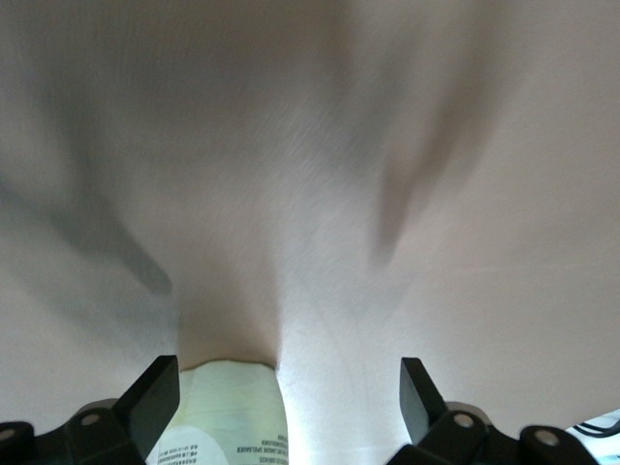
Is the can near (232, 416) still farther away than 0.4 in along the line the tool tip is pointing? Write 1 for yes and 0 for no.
1
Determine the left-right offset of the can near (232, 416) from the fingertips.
Left by 3.1 cm
